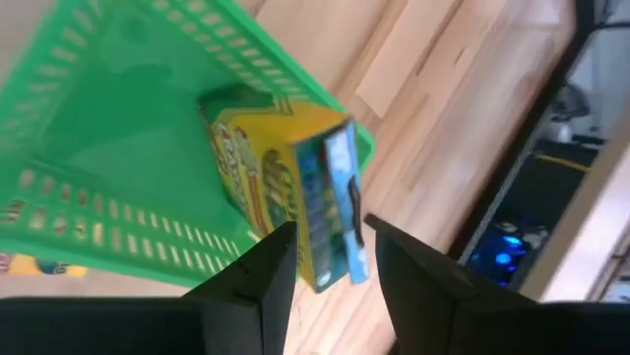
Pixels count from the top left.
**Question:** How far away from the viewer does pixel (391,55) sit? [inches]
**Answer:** 10.0 in

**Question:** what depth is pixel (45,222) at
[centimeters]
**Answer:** 11.8 cm

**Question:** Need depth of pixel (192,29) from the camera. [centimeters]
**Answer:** 15.7 cm

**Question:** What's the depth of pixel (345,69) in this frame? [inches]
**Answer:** 9.1 in

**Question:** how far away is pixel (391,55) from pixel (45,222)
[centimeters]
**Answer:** 24.0 cm

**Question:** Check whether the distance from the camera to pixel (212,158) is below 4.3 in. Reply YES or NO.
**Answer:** NO

